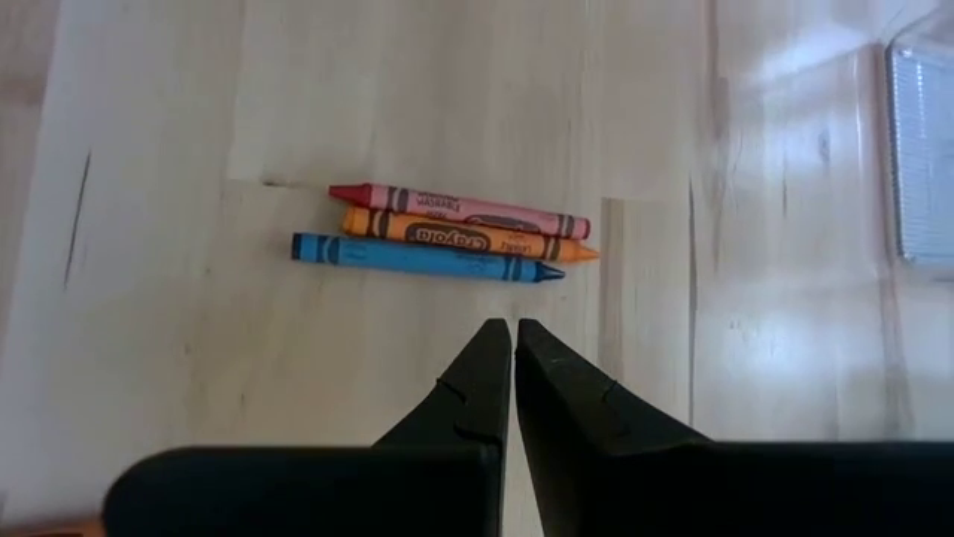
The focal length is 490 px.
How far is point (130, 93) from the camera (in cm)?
13.6
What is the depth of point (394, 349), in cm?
15.5
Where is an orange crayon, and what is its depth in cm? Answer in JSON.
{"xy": [368, 223], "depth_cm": 15.0}
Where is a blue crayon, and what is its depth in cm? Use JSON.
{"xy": [316, 248], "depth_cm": 14.3}
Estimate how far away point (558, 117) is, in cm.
18.4
